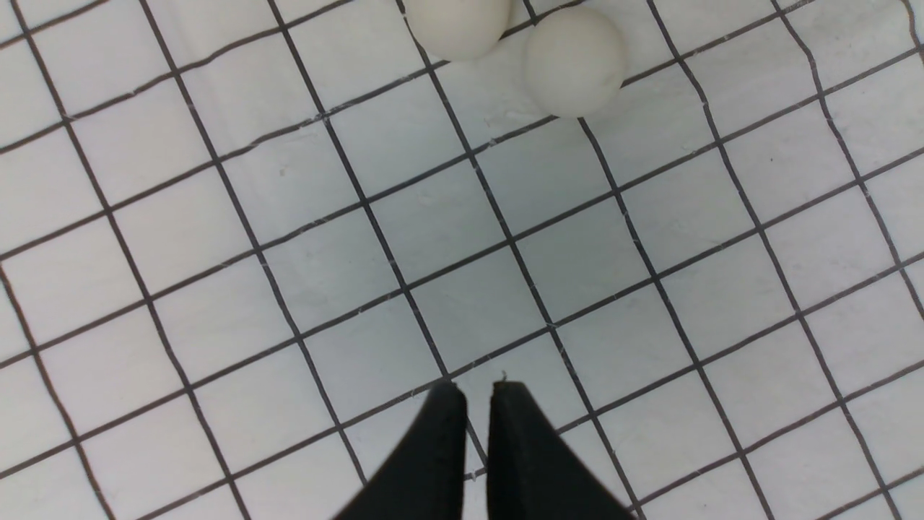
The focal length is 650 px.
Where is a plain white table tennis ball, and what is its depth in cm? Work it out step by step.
Pixel: (575, 66)
Edge pixels: (525, 61), (626, 61)
Apparent span = 626 - 525 = 101 px
Real span ~ 3.8 cm
Distance from the camera = focal length * real span / apparent span = 650 * 3.8 / 101 = 24.5 cm
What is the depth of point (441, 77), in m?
0.27
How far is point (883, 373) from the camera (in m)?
0.27
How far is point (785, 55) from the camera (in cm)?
27.2
